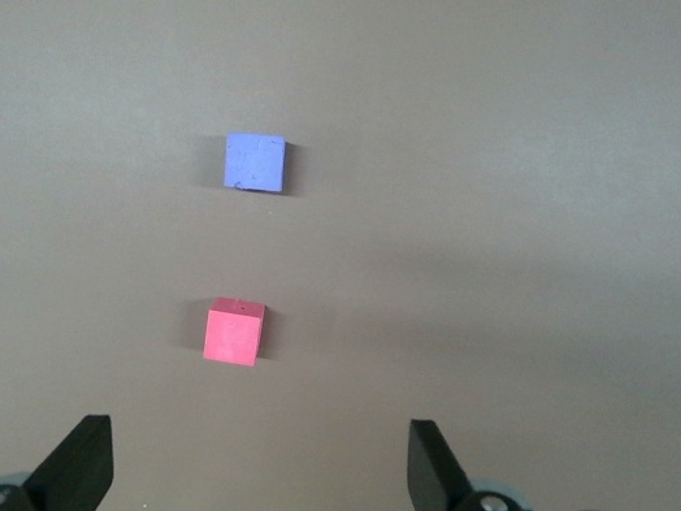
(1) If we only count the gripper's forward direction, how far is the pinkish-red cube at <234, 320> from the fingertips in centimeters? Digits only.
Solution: 40.4
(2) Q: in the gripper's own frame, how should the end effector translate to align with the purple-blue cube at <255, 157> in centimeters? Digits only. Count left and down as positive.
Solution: +3.0, -13.6
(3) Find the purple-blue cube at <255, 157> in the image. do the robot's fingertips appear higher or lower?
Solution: lower
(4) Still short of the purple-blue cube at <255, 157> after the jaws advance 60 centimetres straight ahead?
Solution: no
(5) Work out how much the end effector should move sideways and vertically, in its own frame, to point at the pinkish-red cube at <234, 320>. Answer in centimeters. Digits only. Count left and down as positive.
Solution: +5.6, +4.4
